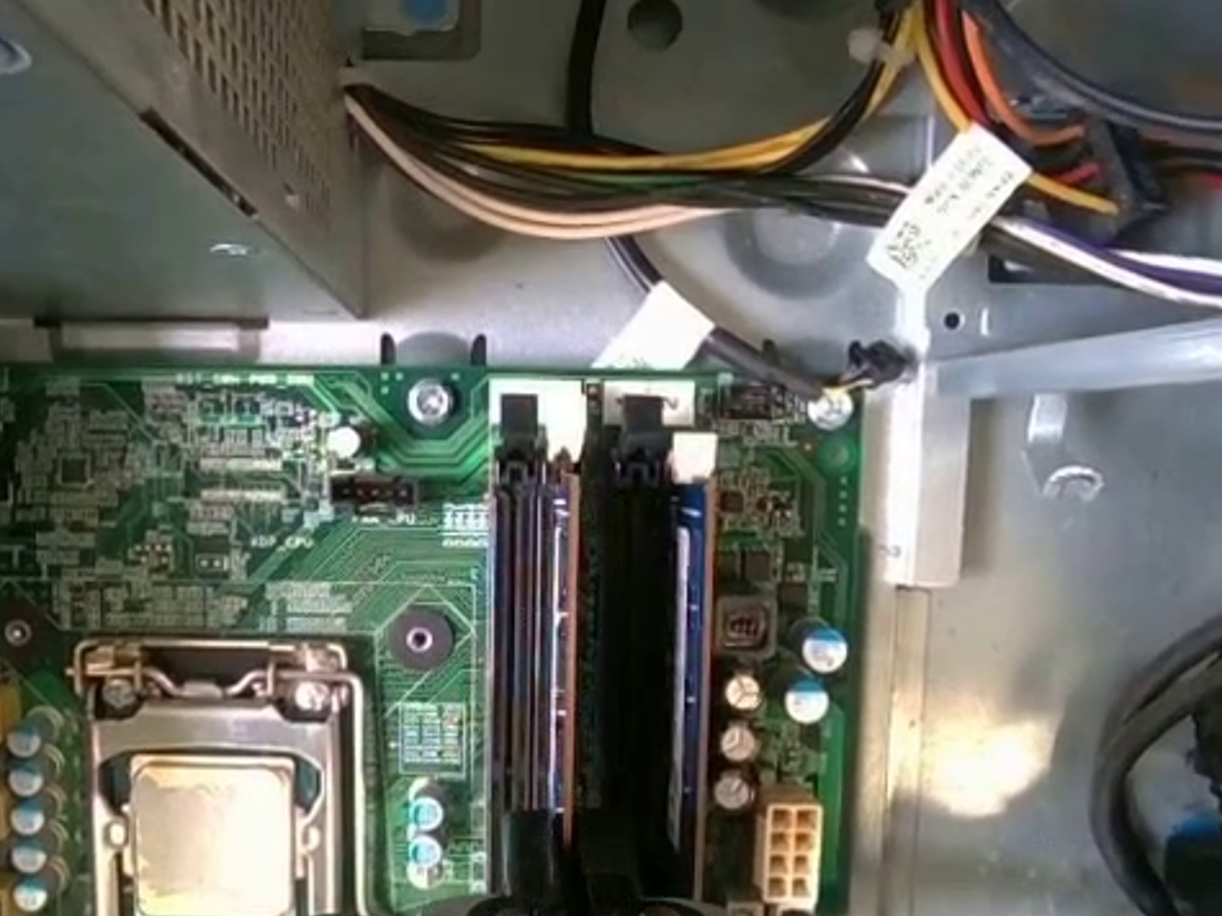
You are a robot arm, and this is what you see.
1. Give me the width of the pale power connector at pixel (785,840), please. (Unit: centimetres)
1.2 cm
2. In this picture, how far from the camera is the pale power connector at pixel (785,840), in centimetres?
18.2 cm
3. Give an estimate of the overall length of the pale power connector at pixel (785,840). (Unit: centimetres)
2.0 cm
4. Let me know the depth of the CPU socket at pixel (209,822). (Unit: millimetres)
188 mm
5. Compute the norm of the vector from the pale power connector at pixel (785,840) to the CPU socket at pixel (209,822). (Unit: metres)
0.105 m
